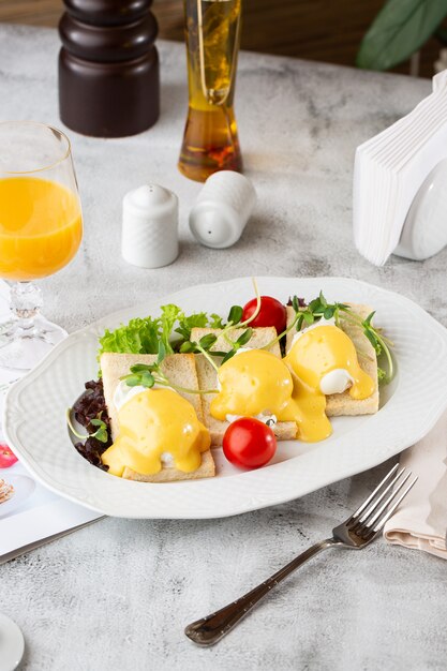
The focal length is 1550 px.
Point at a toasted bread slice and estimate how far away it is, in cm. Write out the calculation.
Pixel: (177, 376)
Opposite edges: (133, 354), (190, 479)
Span in the image = sqrt((190 - 133)^2 + (479 - 354)^2) = 137 px
True span: about 9.3 cm
Depth = focal length * true span / span in the image = 1550 * 9.3 / 137 = 105.2 cm
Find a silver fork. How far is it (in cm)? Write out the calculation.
Pixel: (341, 537)
Opposite edges: (193, 640), (416, 477)
Span in the image = sqrt((416 - 193)^2 + (640 - 477)^2) = 276 px
True span: about 17.7 cm
Depth = focal length * true span / span in the image = 1550 * 17.7 / 276 = 99.4 cm
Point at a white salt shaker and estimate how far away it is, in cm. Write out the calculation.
Pixel: (150, 226)
Opposite edges: (149, 267), (150, 184)
Span in the image = sqrt((150 - 149)^2 + (267 - 184)^2) = 83 px
True span: about 6.6 cm
Depth = focal length * true span / span in the image = 1550 * 6.6 / 83 = 123.3 cm
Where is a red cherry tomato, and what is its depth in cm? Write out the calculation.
Pixel: (249, 443)
Opposite edges: (224, 436), (276, 450)
Span in the image = sqrt((276 - 224)^2 + (450 - 436)^2) = 54 px
True span: about 3.4 cm
Depth = focal length * true span / span in the image = 1550 * 3.4 / 54 = 97.6 cm
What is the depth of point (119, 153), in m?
1.407
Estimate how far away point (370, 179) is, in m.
1.214
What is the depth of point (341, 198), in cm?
136.6
